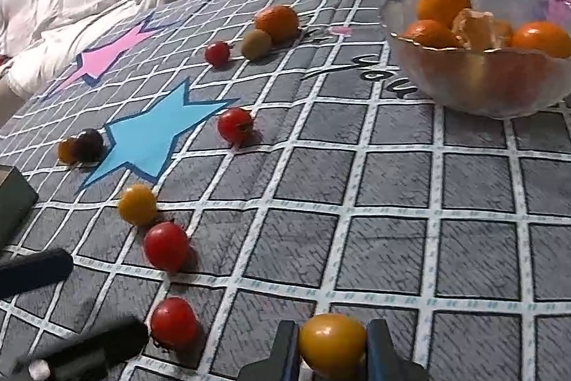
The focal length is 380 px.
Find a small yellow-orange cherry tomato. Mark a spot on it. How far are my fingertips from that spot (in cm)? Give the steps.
Where the fingertips would meet: pixel (333, 343), depth ≈ 12.9 cm
Small yellow-orange cherry tomato: pixel (332, 344), depth ≈ 10.9 cm
Ahead = object depth - fingertip depth = 10.9 - 12.9 = -2.0 cm
Right of the fingertips ≈ 0.0 cm
Down from the fingertips ≈ -0.5 cm
Total distance = √(ahead² + right² + down²) = √((-2.0)² + 0.0² + (-0.5)²) = 2.1 cm
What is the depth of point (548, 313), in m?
0.124
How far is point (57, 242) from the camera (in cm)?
20.2
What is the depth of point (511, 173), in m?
0.167
